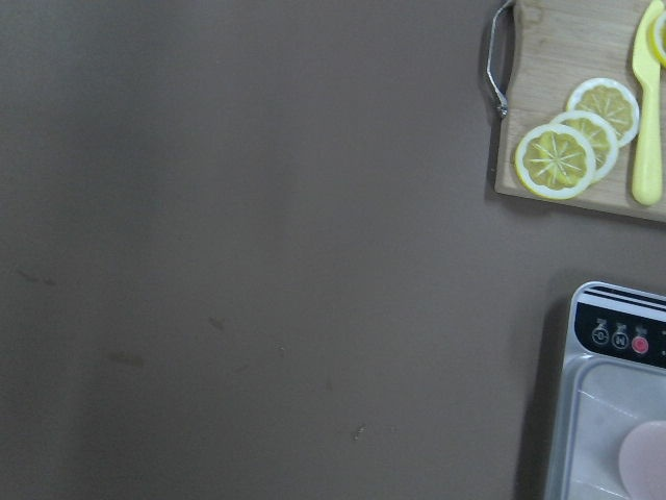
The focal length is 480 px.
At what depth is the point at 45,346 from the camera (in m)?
0.360

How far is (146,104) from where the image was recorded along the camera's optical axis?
0.391m

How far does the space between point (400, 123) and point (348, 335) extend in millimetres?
175

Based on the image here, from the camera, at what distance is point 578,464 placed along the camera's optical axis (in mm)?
320

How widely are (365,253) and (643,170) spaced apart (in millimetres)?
219

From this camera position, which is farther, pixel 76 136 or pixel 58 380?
pixel 76 136

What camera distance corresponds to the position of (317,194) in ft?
1.254

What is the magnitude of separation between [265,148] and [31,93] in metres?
0.196

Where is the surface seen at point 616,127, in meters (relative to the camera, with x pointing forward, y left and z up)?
(0.374, -0.219, 0.097)

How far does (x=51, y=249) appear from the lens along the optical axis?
0.371m

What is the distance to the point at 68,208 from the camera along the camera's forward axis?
14.82 inches

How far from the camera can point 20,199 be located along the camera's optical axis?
1.236ft

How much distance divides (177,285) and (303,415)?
13.6cm

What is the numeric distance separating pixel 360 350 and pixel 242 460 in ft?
0.381

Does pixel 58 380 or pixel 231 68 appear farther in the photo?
pixel 231 68

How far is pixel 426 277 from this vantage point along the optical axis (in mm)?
374

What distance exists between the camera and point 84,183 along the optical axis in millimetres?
380

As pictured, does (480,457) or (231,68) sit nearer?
(480,457)

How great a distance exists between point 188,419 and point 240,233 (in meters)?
0.142

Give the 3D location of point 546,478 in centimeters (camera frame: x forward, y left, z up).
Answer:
(33.4, -14.7, -15.6)

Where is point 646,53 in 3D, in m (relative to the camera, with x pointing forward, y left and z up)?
(0.381, -0.248, 0.158)
